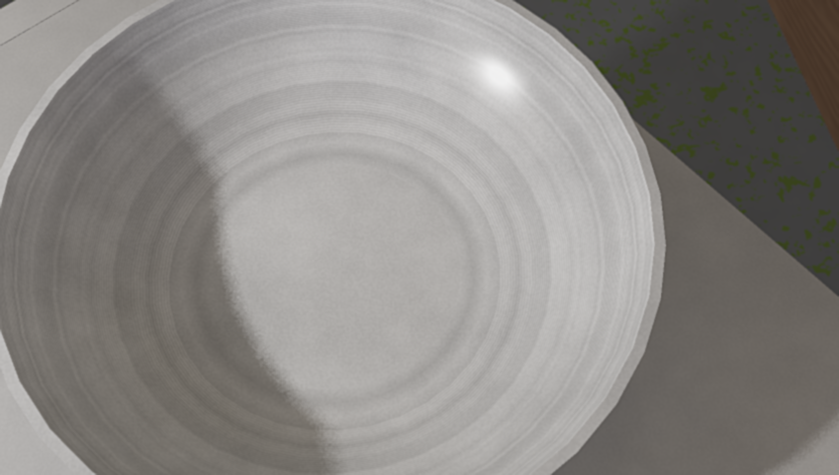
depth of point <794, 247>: 89 centimeters
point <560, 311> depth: 28 centimeters
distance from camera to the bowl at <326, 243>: 31 centimeters
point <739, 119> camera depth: 96 centimeters
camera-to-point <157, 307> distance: 29 centimeters
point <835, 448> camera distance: 28 centimeters
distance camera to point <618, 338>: 26 centimeters
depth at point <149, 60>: 31 centimeters
